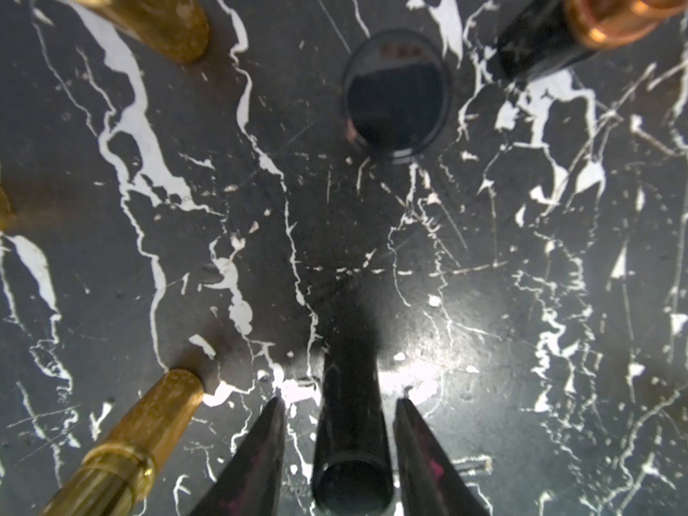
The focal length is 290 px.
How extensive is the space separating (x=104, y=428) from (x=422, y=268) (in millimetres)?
141

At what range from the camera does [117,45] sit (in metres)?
0.086

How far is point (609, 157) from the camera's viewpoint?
92 mm

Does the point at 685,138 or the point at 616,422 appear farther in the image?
the point at 616,422

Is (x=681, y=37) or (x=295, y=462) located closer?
(x=681, y=37)

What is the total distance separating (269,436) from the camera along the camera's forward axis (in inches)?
3.03

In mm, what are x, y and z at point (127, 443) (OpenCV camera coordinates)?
(-62, 50, 83)

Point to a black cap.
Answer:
(351, 437)

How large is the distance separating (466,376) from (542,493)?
65 mm

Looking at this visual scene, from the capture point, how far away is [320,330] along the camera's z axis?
0.108 m

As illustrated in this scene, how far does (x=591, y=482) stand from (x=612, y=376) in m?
0.047

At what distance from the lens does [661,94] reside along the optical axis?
87mm

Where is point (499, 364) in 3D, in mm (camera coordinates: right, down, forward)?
(59, 38, 110)

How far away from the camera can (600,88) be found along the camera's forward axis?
0.286 ft

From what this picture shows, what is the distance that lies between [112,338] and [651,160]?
19.6 centimetres

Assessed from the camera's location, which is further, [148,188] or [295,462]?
[295,462]

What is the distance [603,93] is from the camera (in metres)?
0.088

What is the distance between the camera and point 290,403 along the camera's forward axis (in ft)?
0.379
